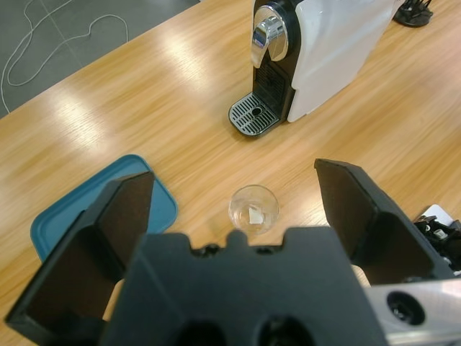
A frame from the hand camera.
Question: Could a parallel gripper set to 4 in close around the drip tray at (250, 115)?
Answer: Yes

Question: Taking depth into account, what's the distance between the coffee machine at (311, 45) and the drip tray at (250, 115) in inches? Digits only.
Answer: 6.7

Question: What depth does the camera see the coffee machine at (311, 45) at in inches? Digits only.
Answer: 10.1

